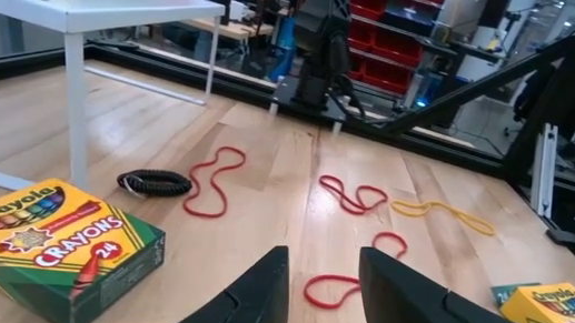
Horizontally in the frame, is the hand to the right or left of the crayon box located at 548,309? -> left
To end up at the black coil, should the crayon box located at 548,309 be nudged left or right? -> left
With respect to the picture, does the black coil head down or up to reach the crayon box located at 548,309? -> down
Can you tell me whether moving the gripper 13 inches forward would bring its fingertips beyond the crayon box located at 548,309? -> yep
